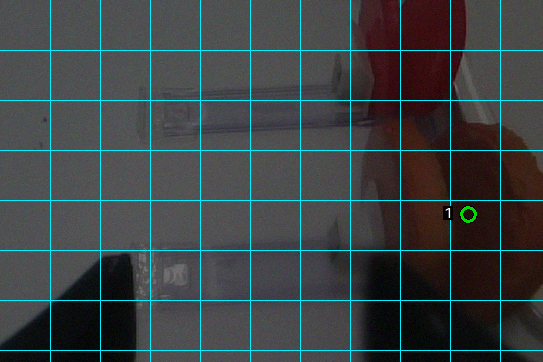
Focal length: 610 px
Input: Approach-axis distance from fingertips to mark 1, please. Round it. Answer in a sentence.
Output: Mark 1 lies ahead of the gripper tips, along the gripper axis, by 14 centimetres.
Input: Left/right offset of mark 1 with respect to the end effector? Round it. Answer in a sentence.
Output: The off-center distance of mark 1 from the gripper centerline is 10 centimetres right.
